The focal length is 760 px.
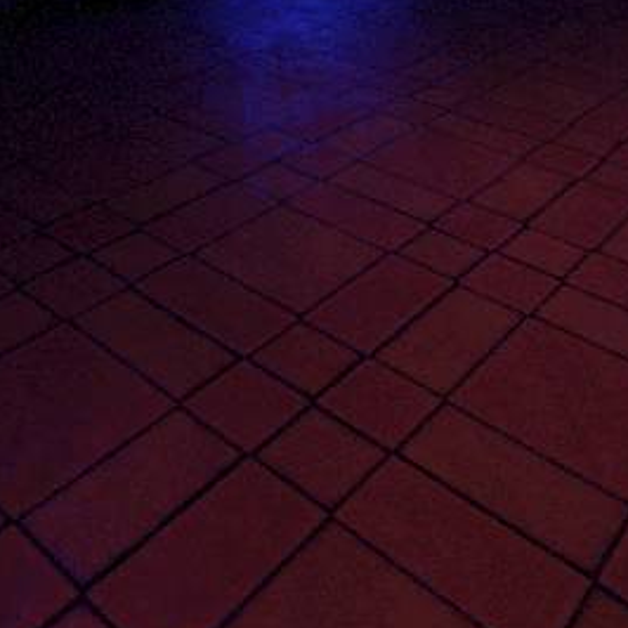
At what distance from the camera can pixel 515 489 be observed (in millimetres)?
3320

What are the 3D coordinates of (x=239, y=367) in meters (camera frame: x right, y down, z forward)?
(-0.38, 0.25, 3.77)

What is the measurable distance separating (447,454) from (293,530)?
791 millimetres

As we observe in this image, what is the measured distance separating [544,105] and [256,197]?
3.07 m

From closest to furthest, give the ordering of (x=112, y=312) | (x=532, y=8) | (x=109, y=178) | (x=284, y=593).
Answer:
(x=284, y=593), (x=112, y=312), (x=109, y=178), (x=532, y=8)

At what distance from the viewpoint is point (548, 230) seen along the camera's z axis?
5004 millimetres

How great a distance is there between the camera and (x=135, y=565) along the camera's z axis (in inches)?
113

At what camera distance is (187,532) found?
3011 millimetres

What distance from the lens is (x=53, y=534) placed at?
2.94 metres

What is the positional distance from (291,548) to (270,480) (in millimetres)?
330

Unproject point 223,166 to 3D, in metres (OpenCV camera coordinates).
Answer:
(-0.69, -1.10, 5.44)

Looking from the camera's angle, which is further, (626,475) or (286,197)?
(286,197)

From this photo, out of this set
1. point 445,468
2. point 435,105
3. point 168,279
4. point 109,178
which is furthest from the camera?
point 435,105

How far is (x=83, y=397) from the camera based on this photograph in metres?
3.52

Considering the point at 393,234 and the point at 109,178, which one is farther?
the point at 109,178

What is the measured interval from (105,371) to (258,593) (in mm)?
1367

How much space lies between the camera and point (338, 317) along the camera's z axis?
13.6 feet

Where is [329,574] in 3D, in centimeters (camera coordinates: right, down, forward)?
(4, 95, 293)

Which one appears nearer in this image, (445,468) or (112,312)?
(445,468)

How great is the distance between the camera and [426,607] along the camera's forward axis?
2866mm

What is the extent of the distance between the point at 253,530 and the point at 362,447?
2.10 feet

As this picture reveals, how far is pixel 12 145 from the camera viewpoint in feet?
18.1

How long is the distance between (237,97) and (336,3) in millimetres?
3303
